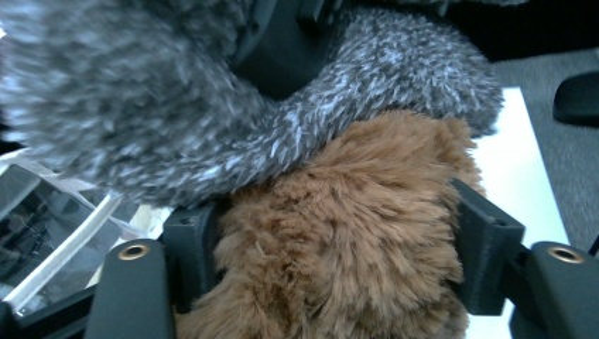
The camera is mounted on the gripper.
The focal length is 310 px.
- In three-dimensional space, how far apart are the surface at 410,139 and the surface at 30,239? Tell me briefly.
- About 39.2 cm apart.
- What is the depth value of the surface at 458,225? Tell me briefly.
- 7.7 cm from the camera.
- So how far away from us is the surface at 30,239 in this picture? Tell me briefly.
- Approximately 31.6 cm.
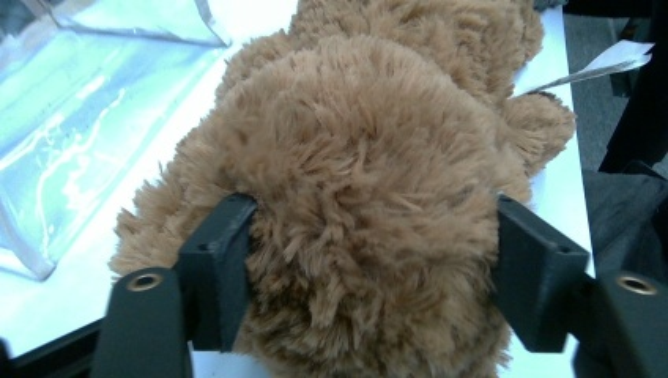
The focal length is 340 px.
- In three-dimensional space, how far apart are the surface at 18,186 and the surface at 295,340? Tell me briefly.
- About 27.9 cm apart.
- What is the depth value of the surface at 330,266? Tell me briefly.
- 7.5 cm from the camera.
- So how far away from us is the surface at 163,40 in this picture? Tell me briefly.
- Approximately 34.1 cm.
